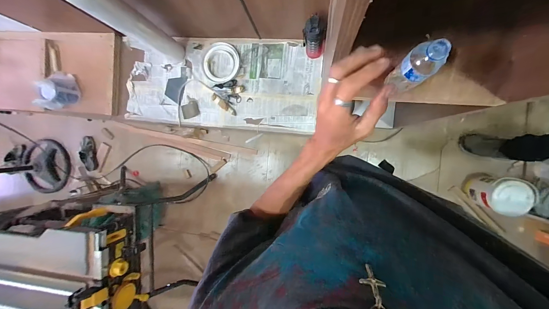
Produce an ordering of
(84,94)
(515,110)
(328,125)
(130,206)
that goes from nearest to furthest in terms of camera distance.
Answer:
(328,125) < (130,206) < (515,110) < (84,94)

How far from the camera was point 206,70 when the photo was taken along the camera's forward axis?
112.4cm

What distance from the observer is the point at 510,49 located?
512mm

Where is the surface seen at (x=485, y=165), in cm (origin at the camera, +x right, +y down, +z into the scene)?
(117.7, 5.9, 129.1)

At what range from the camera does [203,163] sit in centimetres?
163.0

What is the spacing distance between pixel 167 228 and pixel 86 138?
1065 mm

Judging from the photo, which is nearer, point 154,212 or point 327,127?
point 327,127

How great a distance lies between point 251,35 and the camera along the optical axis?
41.82 inches

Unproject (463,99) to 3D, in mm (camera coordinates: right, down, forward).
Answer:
(452, -132, 554)

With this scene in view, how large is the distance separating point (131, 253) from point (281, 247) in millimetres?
1032

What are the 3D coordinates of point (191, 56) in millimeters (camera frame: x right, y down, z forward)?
(-413, -483, 1146)

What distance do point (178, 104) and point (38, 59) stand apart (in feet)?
3.631

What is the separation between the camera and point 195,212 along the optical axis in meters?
1.595

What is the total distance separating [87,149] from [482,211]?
258.9 centimetres

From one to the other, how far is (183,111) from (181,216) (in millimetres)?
738

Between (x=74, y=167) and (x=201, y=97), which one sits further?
(x=74, y=167)

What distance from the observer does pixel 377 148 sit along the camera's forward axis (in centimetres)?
139.8

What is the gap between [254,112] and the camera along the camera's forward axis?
1.101 metres

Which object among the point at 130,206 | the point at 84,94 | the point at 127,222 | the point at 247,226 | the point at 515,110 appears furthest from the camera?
the point at 84,94

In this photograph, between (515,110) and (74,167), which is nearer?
(515,110)

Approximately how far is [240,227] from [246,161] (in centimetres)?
120.6

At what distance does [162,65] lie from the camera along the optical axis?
1.190m

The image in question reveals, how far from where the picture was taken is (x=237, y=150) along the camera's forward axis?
156.1 cm
